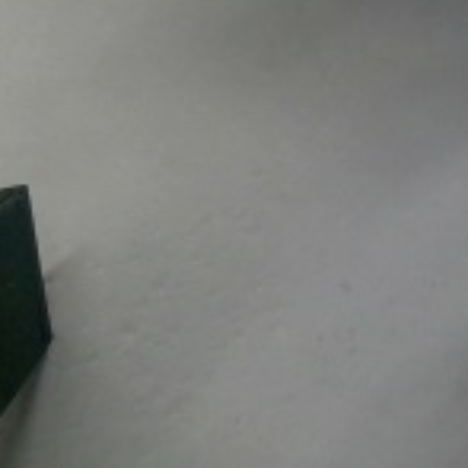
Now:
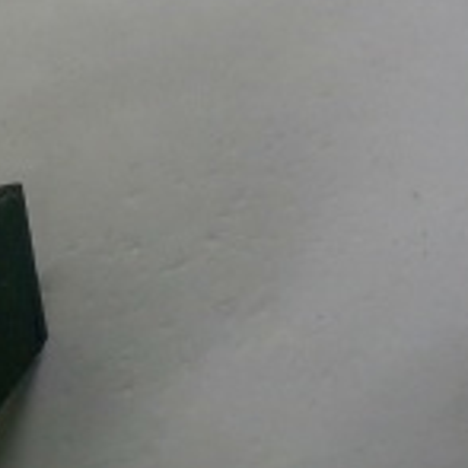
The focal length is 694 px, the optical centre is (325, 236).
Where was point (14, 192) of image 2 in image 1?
on the gripper
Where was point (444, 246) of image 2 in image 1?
[376, 337]
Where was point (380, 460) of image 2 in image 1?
out of view
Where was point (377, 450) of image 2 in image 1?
out of view
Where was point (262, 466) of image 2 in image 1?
out of view
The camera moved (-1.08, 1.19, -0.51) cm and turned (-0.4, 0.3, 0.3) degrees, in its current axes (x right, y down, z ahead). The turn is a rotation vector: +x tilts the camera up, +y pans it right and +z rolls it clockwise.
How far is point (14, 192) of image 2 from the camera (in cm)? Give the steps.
Match in image 1: it moves with the camera, so can't triangulate
Depth by eye ≈ 8.3 cm
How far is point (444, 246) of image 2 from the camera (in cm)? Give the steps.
Match in image 1: (376, 337)
Lens distortion: small
With the camera's turn undone = (376, 337) rotated by (0.4, -0.3, -0.3) degrees = (373, 332)
Shift in y = 332 - 246 = 86 px
Pixels from centre = 332 - 236 = 96 px
Depth = (focal length * move down - pixels from centre * move ahead) / shift = (694 * 1.19 - 96 * (-0.51)) / 86 = (825.86 - (-48.96)) / 86 = 874.82 / 86 = 10.2 cm
